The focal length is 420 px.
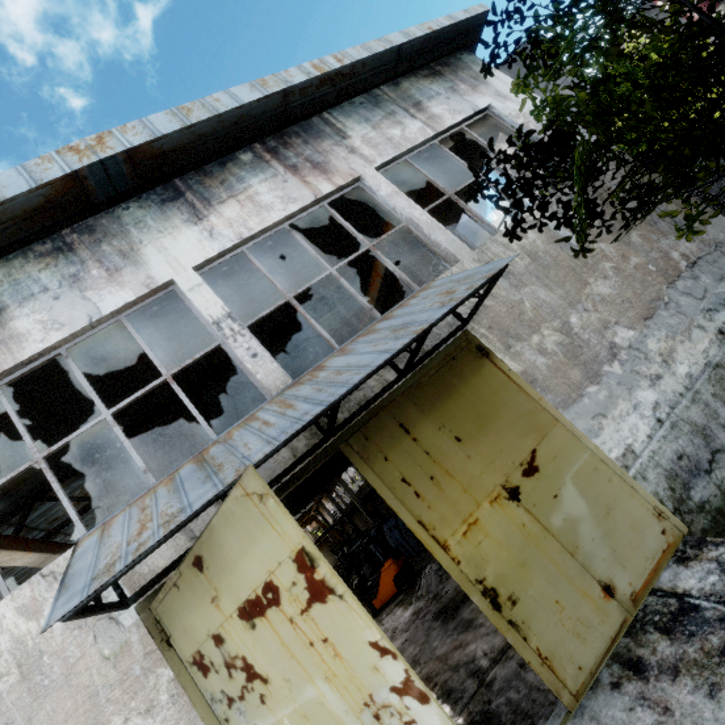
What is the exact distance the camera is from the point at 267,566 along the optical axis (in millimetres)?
3295

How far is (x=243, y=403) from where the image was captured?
1797 cm

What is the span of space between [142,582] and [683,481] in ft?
23.8

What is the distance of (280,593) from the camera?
129 inches

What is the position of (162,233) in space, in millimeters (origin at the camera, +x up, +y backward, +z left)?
(2179, -6876, 3375)

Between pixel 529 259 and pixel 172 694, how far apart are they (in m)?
8.05

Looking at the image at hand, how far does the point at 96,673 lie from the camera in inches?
167

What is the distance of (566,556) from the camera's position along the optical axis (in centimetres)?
547

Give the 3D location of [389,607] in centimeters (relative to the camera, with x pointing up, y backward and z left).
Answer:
(-884, -1533, -94)

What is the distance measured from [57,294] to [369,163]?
600 centimetres

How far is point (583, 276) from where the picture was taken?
7729mm

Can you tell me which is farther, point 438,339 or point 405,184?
point 405,184

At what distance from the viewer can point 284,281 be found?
1297cm

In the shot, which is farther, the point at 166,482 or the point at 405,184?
the point at 405,184

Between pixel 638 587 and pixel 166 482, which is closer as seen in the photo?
pixel 166 482

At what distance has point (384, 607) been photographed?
1597cm

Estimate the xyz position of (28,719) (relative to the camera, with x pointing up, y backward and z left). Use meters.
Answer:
(-3.52, -4.01, 3.31)

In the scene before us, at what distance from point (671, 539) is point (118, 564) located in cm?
656

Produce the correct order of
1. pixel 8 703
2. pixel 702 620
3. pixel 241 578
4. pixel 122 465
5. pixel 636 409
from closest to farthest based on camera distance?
1. pixel 241 578
2. pixel 8 703
3. pixel 702 620
4. pixel 636 409
5. pixel 122 465

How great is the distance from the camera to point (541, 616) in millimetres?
5111

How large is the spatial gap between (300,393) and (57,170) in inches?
208

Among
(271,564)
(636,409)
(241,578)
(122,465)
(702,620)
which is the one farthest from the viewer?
(122,465)

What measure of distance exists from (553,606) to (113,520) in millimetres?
5250
